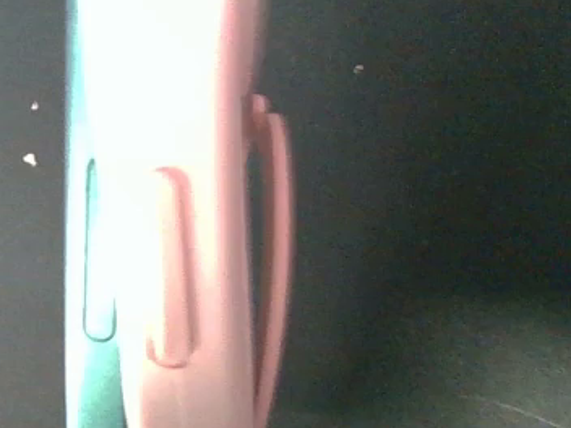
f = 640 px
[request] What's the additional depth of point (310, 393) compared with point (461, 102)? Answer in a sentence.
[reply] Point (310, 393) is 0.025 m farther back.
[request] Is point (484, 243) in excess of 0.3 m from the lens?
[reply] No.
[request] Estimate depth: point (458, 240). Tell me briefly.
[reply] Estimated at 0.135 m.
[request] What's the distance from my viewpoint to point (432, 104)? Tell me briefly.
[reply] Somewhere near 0.135 m.
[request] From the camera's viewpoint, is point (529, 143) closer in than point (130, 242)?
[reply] No.
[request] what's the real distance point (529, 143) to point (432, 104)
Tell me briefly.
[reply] ~0.021 m
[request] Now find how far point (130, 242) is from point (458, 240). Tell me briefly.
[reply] Roughly 0.096 m.
